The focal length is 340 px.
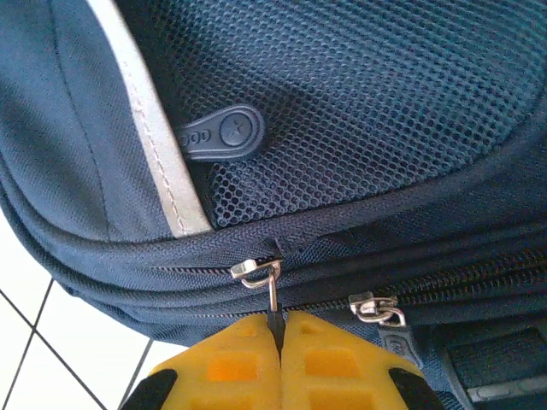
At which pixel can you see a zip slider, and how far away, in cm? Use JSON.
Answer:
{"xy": [257, 272], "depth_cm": 9.5}

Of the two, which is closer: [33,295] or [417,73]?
[417,73]

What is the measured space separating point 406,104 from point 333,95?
0.019 meters

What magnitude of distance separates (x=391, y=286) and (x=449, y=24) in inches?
2.85

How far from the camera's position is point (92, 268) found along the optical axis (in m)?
0.109

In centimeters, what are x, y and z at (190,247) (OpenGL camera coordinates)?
(-2.2, -1.0, -9.0)

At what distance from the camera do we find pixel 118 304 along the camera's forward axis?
0.115m

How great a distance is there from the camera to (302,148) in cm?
8.9

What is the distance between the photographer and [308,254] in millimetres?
100

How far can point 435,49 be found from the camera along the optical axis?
0.277 feet

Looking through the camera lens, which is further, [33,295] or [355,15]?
[33,295]

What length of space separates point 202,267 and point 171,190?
24 mm

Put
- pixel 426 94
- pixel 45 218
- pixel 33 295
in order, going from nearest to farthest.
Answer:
pixel 426 94 → pixel 45 218 → pixel 33 295

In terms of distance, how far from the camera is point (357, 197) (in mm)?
84

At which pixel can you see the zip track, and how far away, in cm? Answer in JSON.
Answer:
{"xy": [192, 271], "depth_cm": 9.8}

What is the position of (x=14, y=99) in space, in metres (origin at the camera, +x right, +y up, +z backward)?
(-0.091, 0.038, -0.118)

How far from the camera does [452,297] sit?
9.8 cm

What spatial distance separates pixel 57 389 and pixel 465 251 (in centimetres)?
29.0

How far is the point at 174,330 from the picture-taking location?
4.99 inches
